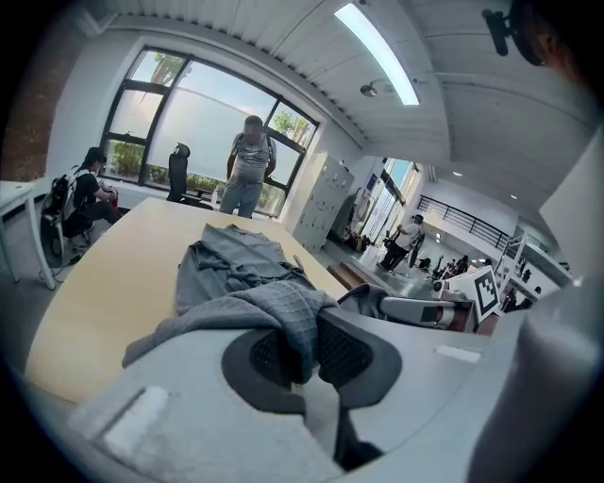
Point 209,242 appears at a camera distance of 20.1 in.
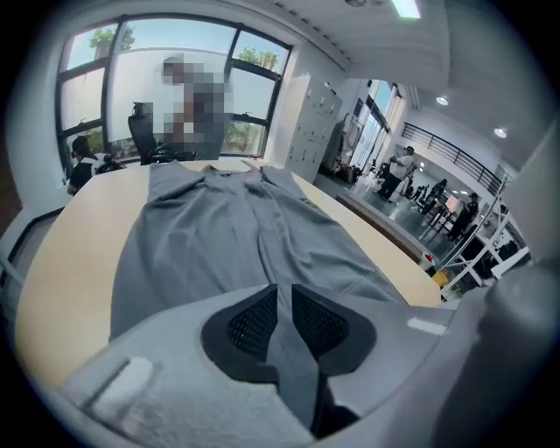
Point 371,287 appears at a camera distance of 7.9 in.
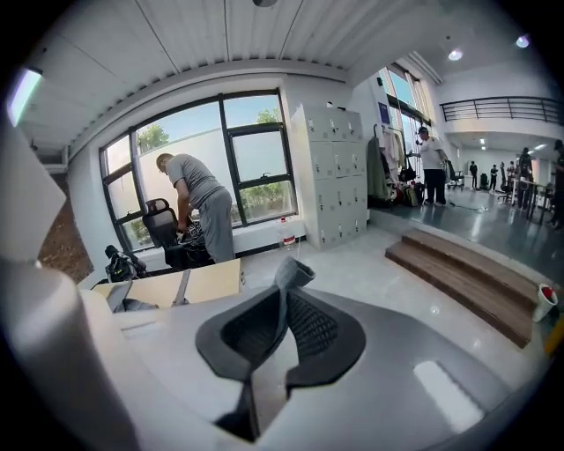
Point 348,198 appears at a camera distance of 64.0 in.
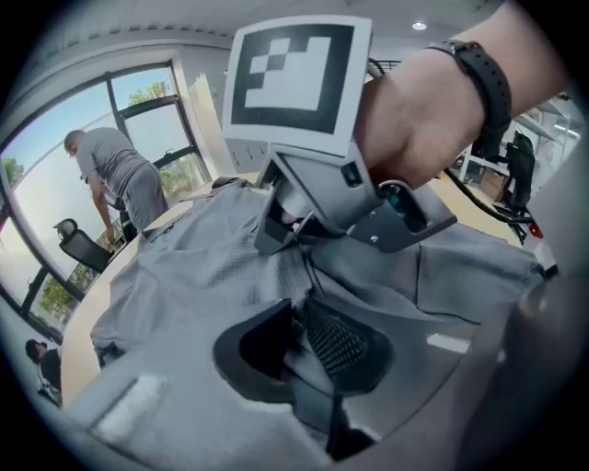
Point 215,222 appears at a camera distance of 9.1 in.
